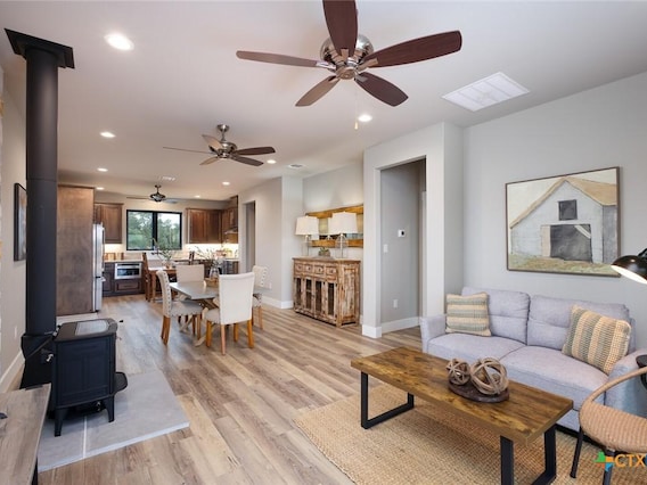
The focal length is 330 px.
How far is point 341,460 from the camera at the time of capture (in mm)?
1979

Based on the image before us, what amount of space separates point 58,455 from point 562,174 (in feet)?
14.5

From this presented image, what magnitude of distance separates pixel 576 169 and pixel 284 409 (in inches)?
129

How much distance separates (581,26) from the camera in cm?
203

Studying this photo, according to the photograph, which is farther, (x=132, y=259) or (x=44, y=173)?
(x=132, y=259)

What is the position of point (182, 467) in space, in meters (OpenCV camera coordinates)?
(-0.82, 1.32, 1.95)

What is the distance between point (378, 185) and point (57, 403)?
155 inches

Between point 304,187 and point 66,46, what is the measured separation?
4.79 meters

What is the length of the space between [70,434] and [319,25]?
10.3 ft

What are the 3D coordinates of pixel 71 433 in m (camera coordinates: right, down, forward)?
(-1.71, 1.29, 2.28)

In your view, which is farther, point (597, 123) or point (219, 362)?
point (219, 362)

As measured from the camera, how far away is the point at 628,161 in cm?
271

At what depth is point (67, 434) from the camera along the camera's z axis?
89.1 inches

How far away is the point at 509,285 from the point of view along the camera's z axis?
3480 millimetres

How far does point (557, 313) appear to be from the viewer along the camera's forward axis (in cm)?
276

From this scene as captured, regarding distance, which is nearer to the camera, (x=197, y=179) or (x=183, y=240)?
(x=197, y=179)

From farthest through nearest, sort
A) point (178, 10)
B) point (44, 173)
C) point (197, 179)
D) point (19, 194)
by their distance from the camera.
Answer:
point (197, 179) → point (19, 194) → point (44, 173) → point (178, 10)

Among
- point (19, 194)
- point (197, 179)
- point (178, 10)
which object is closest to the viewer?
point (178, 10)

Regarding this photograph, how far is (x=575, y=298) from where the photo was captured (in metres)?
3.00

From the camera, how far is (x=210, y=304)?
4383mm

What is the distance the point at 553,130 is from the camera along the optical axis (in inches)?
124

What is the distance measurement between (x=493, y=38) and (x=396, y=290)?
3503mm

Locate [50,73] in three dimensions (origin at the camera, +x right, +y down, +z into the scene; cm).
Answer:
(-189, -117, 232)
